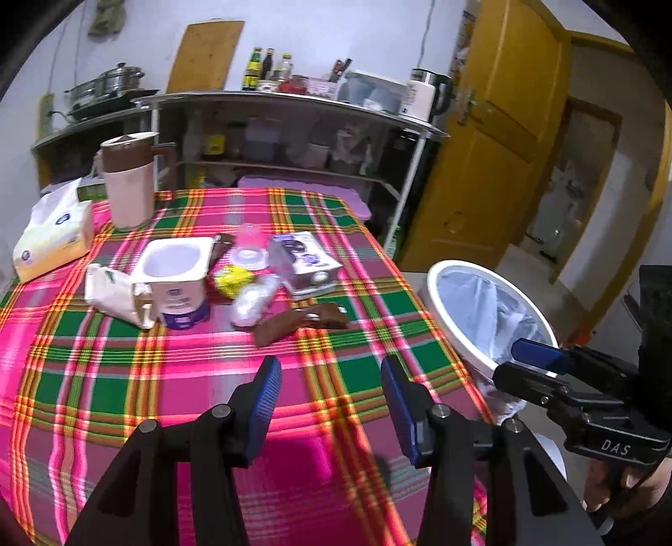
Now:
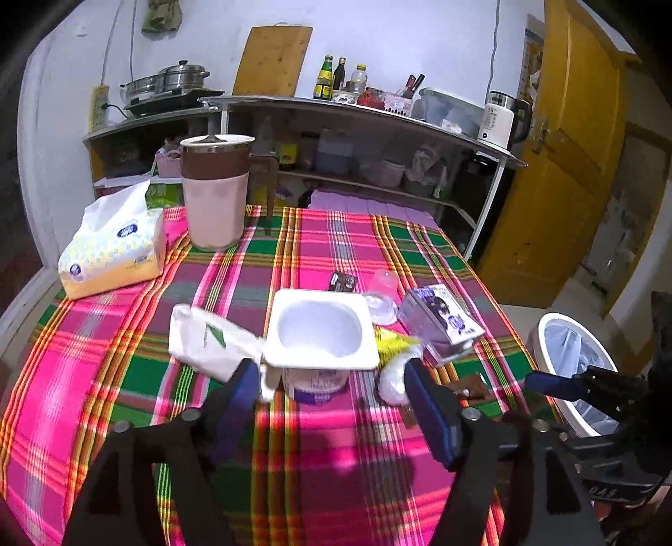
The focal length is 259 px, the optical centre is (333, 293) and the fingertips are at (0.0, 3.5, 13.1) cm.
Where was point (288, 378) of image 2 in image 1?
[157, 306]
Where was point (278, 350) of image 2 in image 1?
[139, 275]
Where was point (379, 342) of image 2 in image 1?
[230, 275]
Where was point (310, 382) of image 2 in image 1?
[167, 303]
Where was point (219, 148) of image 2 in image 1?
[129, 144]
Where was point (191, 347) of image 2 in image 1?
[97, 291]
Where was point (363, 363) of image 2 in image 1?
[191, 277]
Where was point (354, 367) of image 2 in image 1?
[184, 280]
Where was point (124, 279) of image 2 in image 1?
[61, 259]
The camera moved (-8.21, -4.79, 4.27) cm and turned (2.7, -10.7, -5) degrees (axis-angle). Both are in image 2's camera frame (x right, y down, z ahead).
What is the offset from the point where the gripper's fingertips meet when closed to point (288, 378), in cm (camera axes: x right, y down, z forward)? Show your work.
Match in image 1: (157, 306)
Lens distortion: too large to triangulate
Depth ≈ 15.5 cm
Right of the camera ≈ -2.8 cm
Down from the camera ≈ 5.3 cm
Offset = (right, down, depth) - fingertips = (-2.8, 5.3, 15.5) - (0.0, 3.5, 13.1) = (-2.8, 1.8, 2.4) cm
Between the fingers? no
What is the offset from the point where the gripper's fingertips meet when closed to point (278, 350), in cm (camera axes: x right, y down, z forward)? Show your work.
Match in image 1: (139, 275)
Lens distortion: too large to triangulate
Depth ≈ 13.5 cm
Right of the camera = (x - centre x) × depth / focal length = (278 - 333) × 13.5 / 259 = -2.9 cm
Down from the camera = (y - centre y) × depth / focal length = (350 - 293) × 13.5 / 259 = 3.0 cm
Offset = (right, down, depth) - fingertips = (-2.9, 3.0, 13.5) - (0.0, 3.5, 13.1) = (-2.9, -0.5, 0.4) cm
Between the fingers? maybe
